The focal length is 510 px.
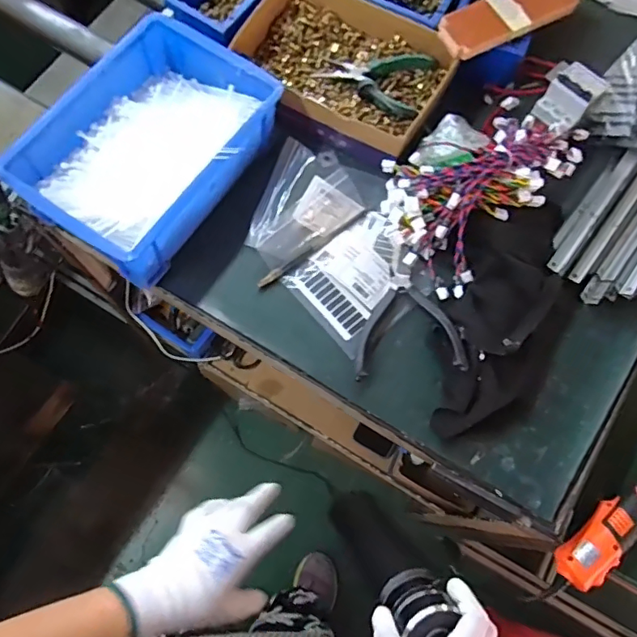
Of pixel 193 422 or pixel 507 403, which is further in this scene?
pixel 193 422

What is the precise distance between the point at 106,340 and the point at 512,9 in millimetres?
1085

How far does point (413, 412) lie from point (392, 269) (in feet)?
0.58

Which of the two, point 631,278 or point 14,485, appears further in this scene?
point 14,485

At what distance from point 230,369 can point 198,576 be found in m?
0.58

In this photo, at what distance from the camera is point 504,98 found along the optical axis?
28.66 inches

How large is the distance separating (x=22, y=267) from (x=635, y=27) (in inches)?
36.79

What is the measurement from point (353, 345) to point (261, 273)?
0.481 ft

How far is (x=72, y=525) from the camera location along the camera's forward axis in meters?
1.30

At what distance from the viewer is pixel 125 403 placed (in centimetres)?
134.2

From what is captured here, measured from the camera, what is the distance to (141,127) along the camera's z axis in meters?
0.66

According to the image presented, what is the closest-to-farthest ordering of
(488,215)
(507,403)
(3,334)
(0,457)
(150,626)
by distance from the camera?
(150,626) → (507,403) → (488,215) → (3,334) → (0,457)

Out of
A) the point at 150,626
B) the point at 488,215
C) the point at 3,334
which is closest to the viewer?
the point at 150,626

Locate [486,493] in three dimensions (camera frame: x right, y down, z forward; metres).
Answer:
(0.186, 0.195, 0.551)

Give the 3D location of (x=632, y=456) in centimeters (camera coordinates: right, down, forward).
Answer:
(39.3, 17.6, 63.9)

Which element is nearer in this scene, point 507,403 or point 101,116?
point 507,403

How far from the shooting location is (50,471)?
50.41 inches

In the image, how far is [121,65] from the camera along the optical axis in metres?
0.67

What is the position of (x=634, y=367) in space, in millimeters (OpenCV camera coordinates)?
(366, 60, 602)

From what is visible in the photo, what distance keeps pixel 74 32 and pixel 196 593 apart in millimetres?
830

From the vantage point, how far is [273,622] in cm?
83.1

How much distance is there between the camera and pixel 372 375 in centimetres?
59.5

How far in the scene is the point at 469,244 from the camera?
0.65 meters
